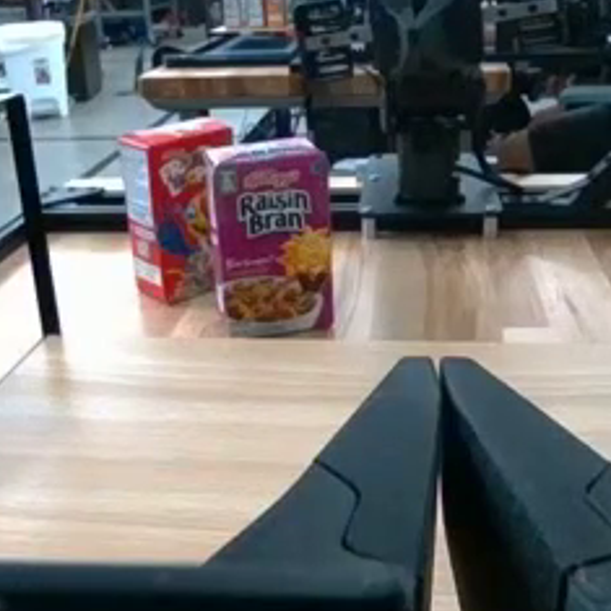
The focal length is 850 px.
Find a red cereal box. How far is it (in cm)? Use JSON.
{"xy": [162, 152], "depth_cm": 57.4}
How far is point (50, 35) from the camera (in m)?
4.453
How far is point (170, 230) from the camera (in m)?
0.598
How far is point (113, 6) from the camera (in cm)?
446.9
